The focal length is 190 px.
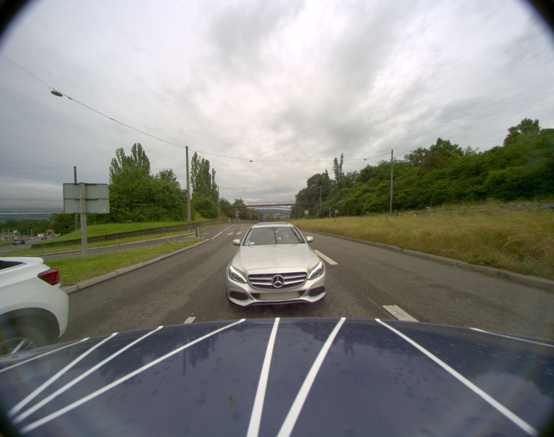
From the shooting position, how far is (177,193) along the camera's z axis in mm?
31818

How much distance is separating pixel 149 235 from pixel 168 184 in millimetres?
12013

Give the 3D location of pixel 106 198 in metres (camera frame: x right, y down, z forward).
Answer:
(-8.61, -1.11, 9.77)

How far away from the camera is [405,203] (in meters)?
29.9

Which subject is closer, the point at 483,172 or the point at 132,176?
the point at 483,172

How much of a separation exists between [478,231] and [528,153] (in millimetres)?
25277

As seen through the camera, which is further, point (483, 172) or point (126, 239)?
point (483, 172)

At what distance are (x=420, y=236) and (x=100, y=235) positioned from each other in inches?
1030

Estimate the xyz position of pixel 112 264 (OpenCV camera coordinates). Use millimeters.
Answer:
(-6368, 1674, 7476)

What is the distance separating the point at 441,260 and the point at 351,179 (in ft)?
257

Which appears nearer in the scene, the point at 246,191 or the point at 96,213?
the point at 96,213

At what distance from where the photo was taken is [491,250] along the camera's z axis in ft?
18.4

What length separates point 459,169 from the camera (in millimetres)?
27002

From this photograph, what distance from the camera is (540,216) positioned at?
6.11 meters

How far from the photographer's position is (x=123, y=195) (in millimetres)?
27490

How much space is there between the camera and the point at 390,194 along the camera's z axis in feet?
112

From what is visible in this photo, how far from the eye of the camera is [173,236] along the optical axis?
21316 millimetres

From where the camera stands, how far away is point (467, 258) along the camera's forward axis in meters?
5.75

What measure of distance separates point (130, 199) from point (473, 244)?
34.0 m

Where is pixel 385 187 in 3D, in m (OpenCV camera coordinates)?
(22.08, -6.82, 40.02)

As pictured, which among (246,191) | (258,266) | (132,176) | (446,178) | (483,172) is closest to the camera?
(258,266)

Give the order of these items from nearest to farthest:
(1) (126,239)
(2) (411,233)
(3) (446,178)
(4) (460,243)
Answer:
(4) (460,243) → (2) (411,233) → (1) (126,239) → (3) (446,178)

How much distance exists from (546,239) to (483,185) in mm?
23156
